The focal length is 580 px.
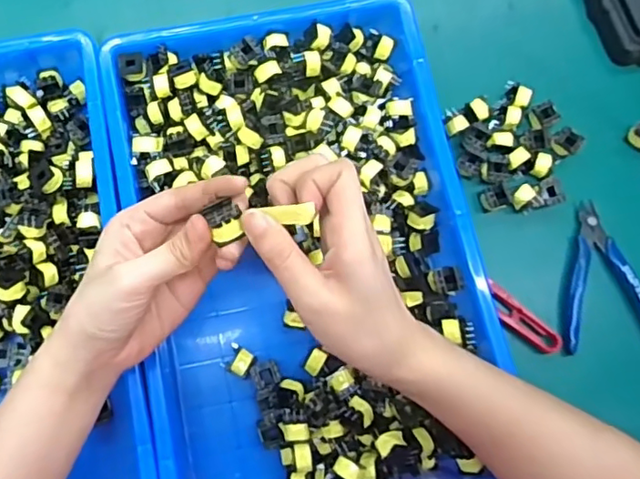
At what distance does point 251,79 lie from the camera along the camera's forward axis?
44.6 cm

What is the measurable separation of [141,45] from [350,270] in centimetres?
25.2

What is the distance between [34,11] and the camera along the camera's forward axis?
1.615ft

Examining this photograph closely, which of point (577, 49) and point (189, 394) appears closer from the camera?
point (189, 394)

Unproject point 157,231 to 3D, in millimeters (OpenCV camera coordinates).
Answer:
(-92, -4, 323)

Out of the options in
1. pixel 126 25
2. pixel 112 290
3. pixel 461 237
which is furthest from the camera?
pixel 126 25

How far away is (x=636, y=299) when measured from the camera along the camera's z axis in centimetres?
49.3

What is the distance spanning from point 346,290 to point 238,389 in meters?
0.18

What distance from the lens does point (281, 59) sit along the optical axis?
1.473 feet

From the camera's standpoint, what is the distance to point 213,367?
44.0 cm

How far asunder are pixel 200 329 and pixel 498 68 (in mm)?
338

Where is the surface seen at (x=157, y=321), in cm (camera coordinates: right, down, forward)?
(-9.5, 4.8, 33.2)

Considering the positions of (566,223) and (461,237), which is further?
(566,223)

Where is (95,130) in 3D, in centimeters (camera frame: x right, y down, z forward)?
(-16.5, -8.0, 40.7)

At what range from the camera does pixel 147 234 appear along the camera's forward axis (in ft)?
1.05

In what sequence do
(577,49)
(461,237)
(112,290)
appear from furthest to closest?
(577,49) → (461,237) → (112,290)

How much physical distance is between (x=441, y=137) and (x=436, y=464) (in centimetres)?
23.5

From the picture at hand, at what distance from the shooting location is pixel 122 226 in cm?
31.8

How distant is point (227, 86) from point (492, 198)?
0.761ft

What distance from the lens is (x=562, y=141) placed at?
505 mm

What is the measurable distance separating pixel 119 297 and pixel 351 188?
13.4cm

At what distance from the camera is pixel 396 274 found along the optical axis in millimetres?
445
